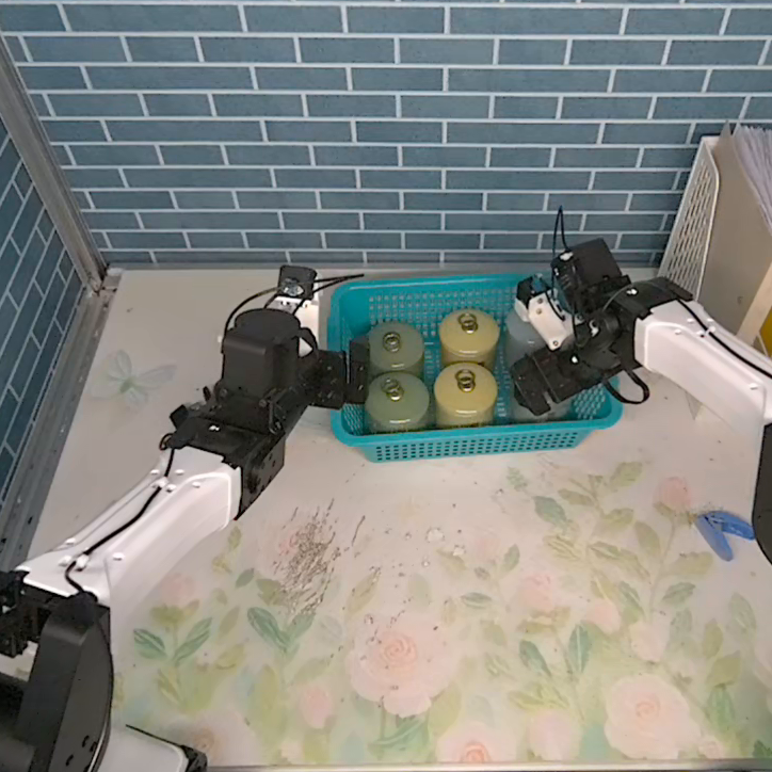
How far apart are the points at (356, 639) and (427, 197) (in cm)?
62.7
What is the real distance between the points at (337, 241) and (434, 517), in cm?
49.2
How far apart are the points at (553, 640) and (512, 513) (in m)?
0.163
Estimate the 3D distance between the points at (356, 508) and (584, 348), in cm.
35.6
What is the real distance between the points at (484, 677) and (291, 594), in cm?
23.7
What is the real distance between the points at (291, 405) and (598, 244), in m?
0.356
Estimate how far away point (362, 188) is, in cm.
115.0
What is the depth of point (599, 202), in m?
1.177
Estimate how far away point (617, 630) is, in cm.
87.9
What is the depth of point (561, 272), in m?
0.832
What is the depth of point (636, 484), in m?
0.995
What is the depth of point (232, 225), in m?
1.213
